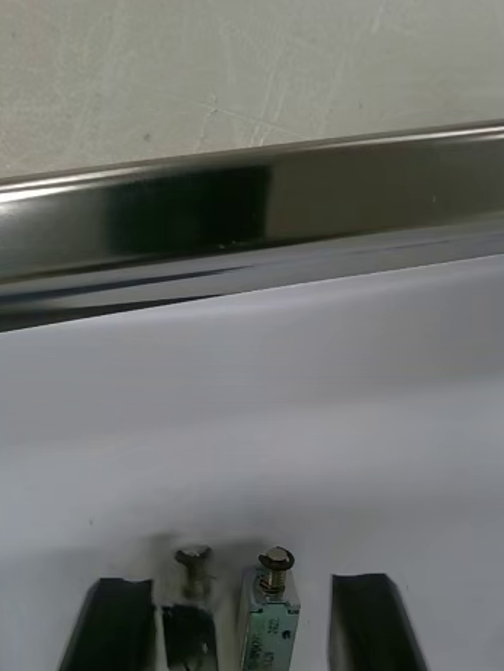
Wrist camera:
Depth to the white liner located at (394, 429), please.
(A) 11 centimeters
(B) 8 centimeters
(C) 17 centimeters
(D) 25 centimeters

A

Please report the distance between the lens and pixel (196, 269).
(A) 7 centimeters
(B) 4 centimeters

A

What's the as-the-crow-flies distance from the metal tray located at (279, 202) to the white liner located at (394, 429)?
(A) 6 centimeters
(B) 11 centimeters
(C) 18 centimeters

A

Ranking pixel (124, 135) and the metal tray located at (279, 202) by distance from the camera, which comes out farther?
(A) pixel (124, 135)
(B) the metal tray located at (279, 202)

A

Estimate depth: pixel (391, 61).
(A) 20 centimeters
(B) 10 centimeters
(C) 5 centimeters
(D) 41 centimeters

B

